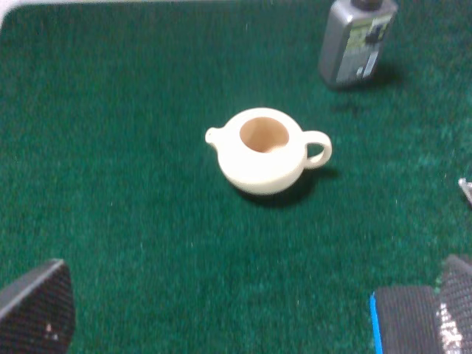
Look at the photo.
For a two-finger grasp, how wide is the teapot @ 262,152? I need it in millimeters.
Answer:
83 millimeters
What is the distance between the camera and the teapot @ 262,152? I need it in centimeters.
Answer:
44.2 centimeters
